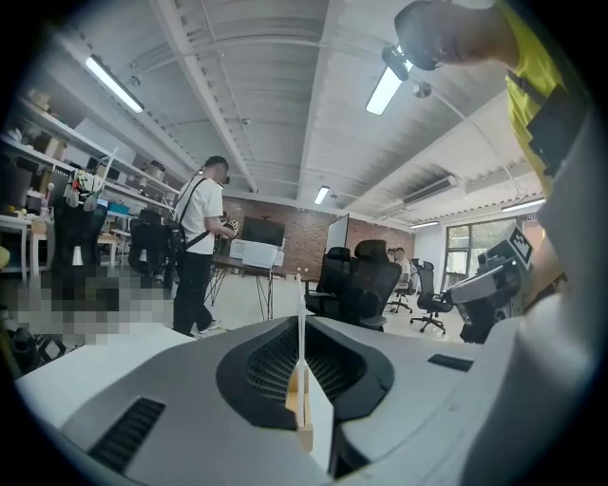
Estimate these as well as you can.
Camera-to-point 260,195 range, in feet? Answer in JSON.
Answer: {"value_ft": 15.2}
Distance of point 435,227 from the lens, in feet? Answer in JSON.
Answer: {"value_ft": 13.4}
Tell which is farther away: point 382,177 or point 404,150. Answer in JSON.
Answer: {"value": "point 382,177"}
